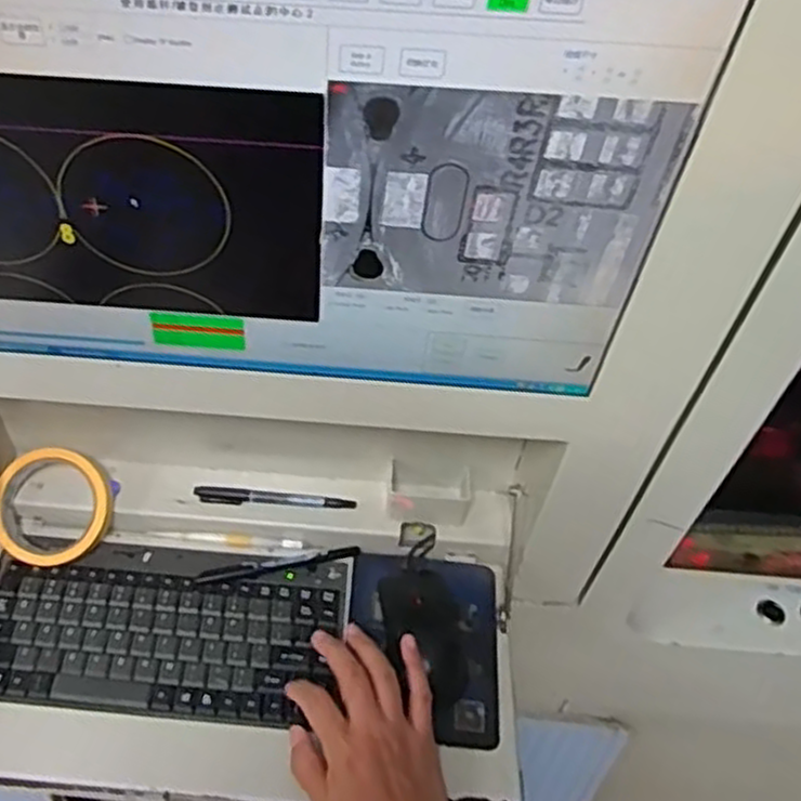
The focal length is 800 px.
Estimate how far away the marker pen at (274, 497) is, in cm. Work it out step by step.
Opposite edges: (192, 493), (357, 505)
Actual span parallel to the image plane: about 14.2 cm
Apparent span = sqrt((357 - 192)^2 + (505 - 493)^2) = 165 px
Depth = focal length * actual span / apparent span = 800 * 14.2 / 165 = 68.8 cm
